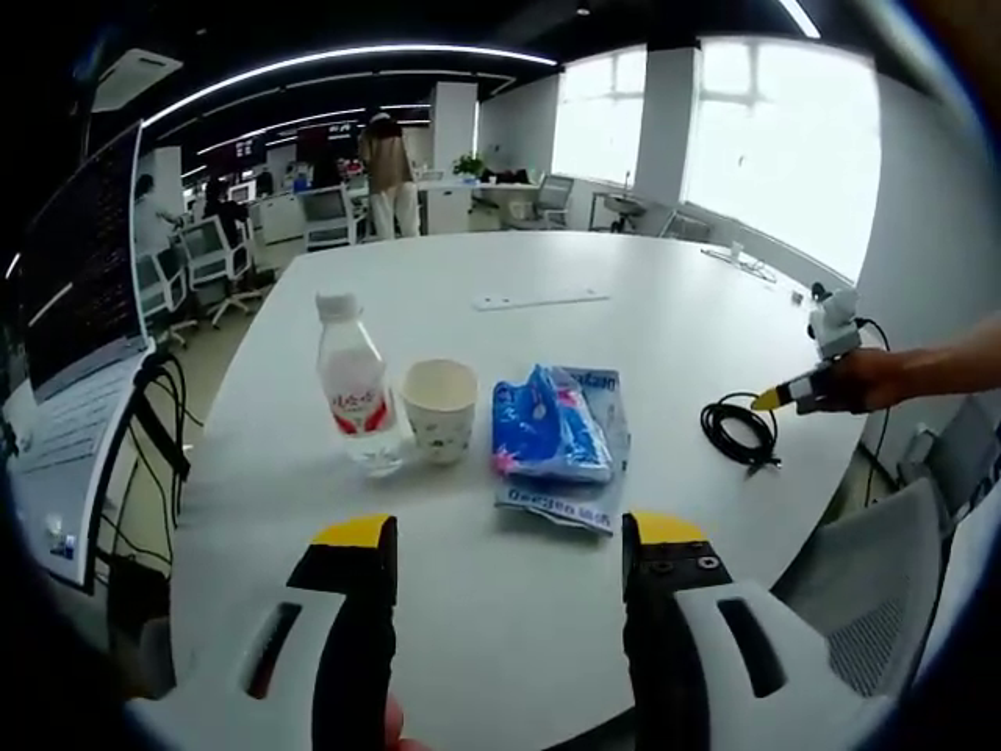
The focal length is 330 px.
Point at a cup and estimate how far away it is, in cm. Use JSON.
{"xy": [440, 387], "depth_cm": 29.5}
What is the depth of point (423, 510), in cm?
25.5
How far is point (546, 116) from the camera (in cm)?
390.9
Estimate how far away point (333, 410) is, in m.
0.224
